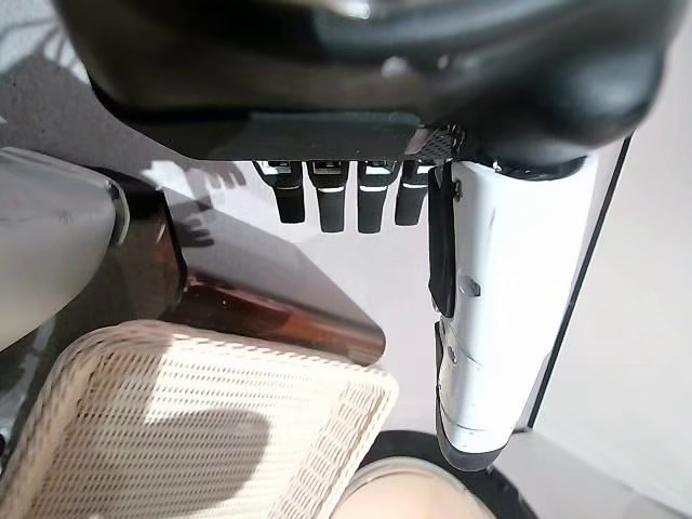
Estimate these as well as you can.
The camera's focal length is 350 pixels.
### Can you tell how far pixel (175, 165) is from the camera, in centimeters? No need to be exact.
66 centimeters

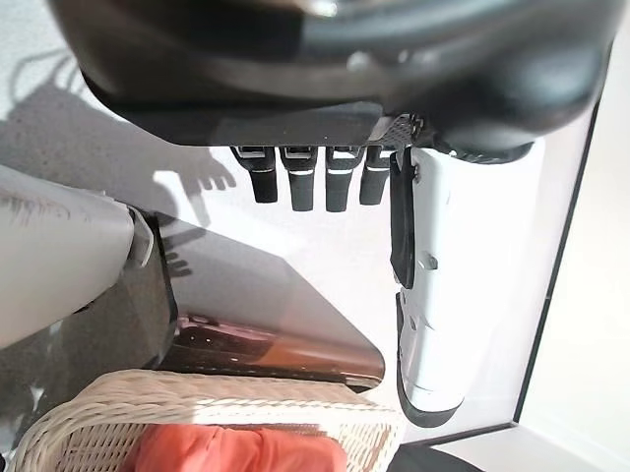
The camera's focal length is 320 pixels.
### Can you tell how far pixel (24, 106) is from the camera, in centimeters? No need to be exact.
48 centimeters

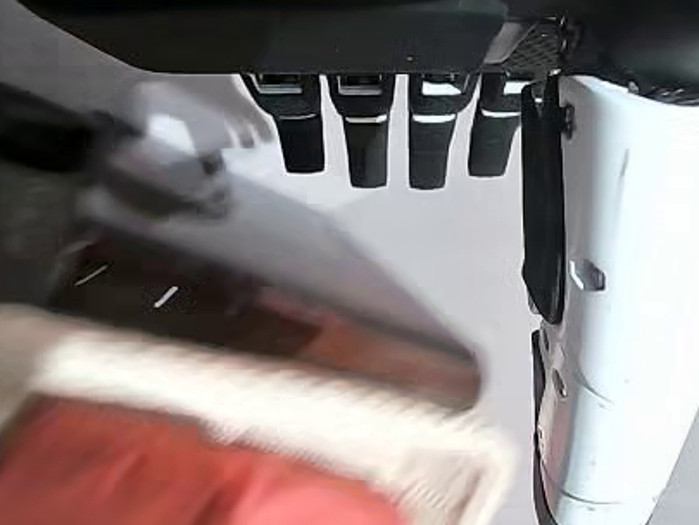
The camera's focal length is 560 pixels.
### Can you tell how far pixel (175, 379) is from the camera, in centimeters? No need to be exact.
25 centimeters

